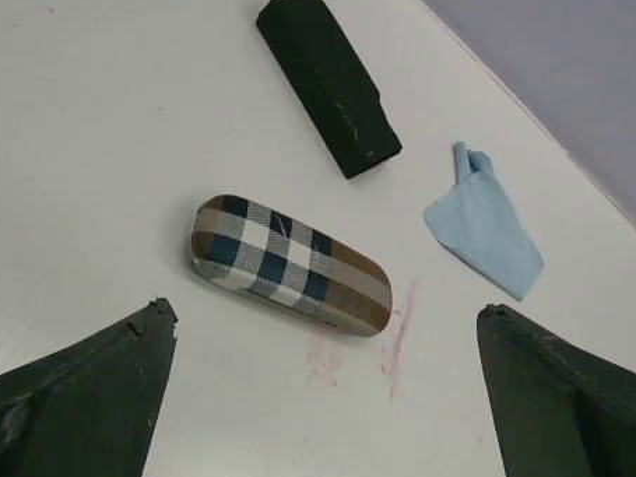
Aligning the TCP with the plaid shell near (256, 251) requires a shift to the left.
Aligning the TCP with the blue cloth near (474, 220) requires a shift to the right.
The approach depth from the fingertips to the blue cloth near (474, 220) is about 29.4 cm.
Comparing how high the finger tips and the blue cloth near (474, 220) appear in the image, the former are lower.
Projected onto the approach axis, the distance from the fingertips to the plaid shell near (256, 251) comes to 14.1 cm.
